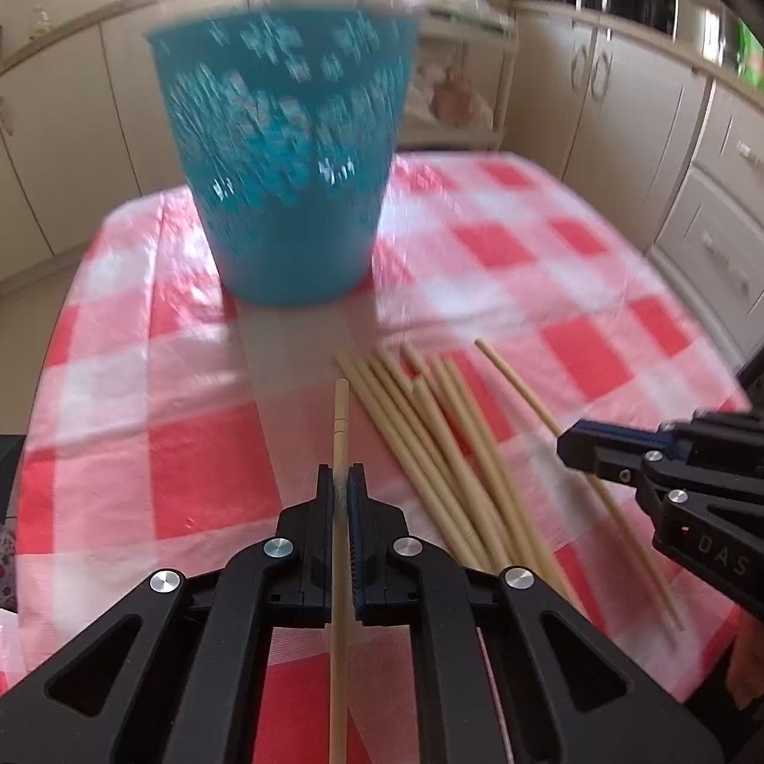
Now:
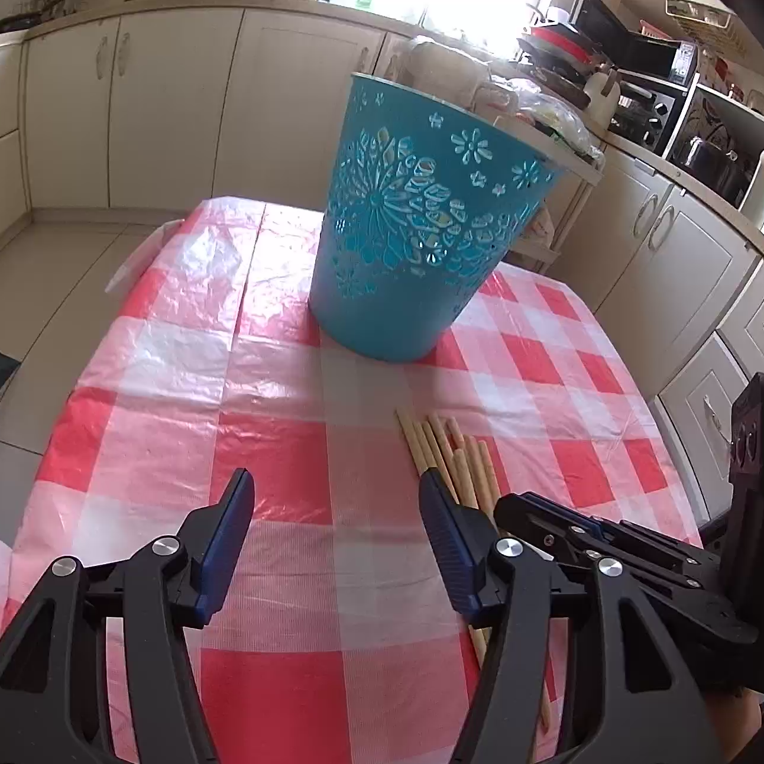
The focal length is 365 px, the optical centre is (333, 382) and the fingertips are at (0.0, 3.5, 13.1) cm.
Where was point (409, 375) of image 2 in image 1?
[345, 311]
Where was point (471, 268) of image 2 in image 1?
[351, 170]
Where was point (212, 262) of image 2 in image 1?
[119, 277]
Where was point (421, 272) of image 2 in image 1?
[291, 198]
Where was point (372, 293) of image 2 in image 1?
[259, 241]
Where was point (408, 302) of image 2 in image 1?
[305, 234]
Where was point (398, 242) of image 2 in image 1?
[252, 178]
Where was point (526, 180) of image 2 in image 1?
[363, 47]
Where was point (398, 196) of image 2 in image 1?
[225, 128]
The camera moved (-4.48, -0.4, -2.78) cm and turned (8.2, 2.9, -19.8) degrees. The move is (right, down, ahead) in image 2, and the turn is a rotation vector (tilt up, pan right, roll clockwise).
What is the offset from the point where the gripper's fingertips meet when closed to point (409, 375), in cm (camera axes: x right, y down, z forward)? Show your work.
In image 1: (345, 311)
Lens distortion: small
Without the rotation = (345, 311) rotated by (-8.2, -2.9, 19.8) degrees = (341, 368)
Parallax in x = 341 - 409 = -68 px
Pixels from centre = 341 - 333 = 8 px
Depth = (focal length * move right - pixels from centre * move ahead) / parallax = (365 * (-4.48) - 8 * (-2.78)) / (-68) = (-1635.2 - (-22.24)) / (-68) = -1612.96 / (-68) = 23.7 cm
Right of the camera = (x - centre x) * depth / focal length = (409 - 333) * 23.7 / 365 = 4.9 cm
Down from the camera = (y - centre y) * depth / focal length = (375 - 382) * 23.7 / 365 = -0.5 cm
Offset = (right, down, depth) - fingertips = (4.9, -0.5, 23.7) - (0.0, 3.5, 13.1) = (4.9, -4.0, 10.6) cm
Would closing now pinch that exact spot? no
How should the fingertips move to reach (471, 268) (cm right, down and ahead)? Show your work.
In image 1: (351, 170)
Lens distortion: noticeable, but triangulation still works here
Without the rotation = (351, 170) rotated by (-8.2, -2.9, 19.8) degrees = (389, 249)
Parallax in x = 389 - 471 = -82 px
Pixels from centre = 389 - 333 = 56 px
Depth = (focal length * move right - pixels from centre * move ahead) / parallax = (365 * (-4.48) - 56 * (-2.78)) / (-82) = (-1635.2 - (-155.68)) / (-82) = -1479.52 / (-82) = 18.0 cm
Right of the camera: about 7.4 cm
Down from the camera: about -6.1 cm
Offset = (right, down, depth) - fingertips = (7.4, -6.1, 18.0) - (0.0, 3.5, 13.1) = (7.4, -9.6, 4.9) cm
Would closing now pinch that exact spot? no
